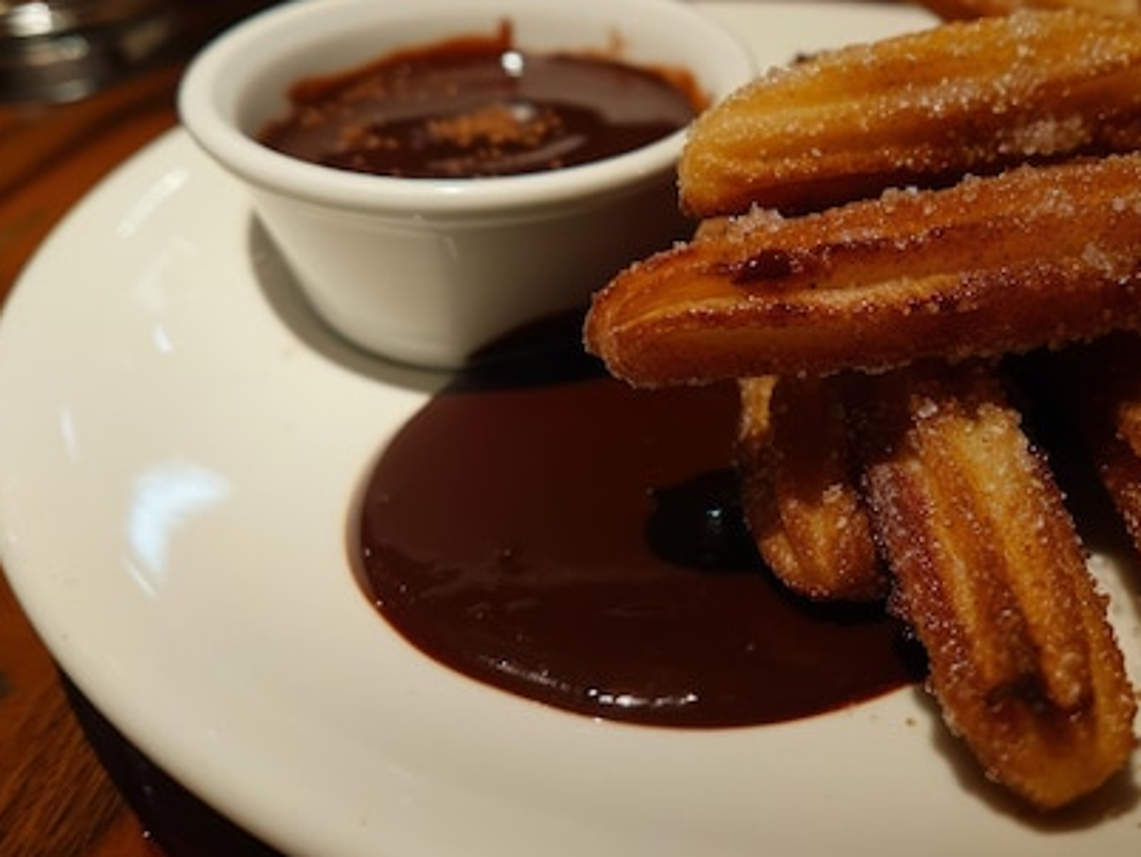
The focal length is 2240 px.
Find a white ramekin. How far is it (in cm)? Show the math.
Pixel: (452, 228)
Edge pixels: (208, 154), (753, 69)
Size in the image = sqrt((753 - 208)^2 + (154 - 69)^2) = 552 px
Physical size: about 7.9 cm
Distance from the camera = focal length * physical size / size in the image = 2240 * 7.9 / 552 = 32.1 cm
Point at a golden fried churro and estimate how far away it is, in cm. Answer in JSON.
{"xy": [1114, 251], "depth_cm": 25.9}
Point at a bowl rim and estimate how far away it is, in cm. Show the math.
Pixel: (430, 191)
Edge pixels: (180, 112), (753, 72)
Size in the image = sqrt((753 - 180)^2 + (112 - 72)^2) = 574 px
Physical size: about 8.0 cm
Distance from the camera = focal length * physical size / size in the image = 2240 * 8.0 / 574 = 31.2 cm
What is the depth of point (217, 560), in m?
0.275
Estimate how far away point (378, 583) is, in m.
0.276
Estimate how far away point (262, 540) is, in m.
0.281
